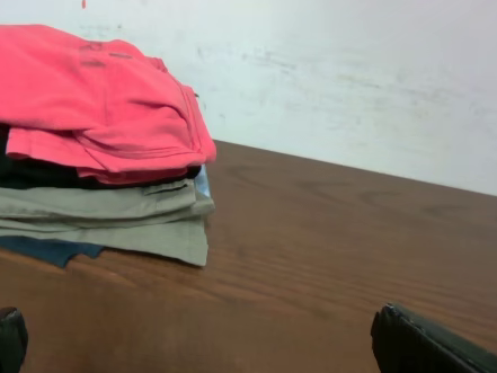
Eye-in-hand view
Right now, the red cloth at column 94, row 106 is 24.9 cm from the gripper tips.
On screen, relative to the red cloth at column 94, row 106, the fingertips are lower.
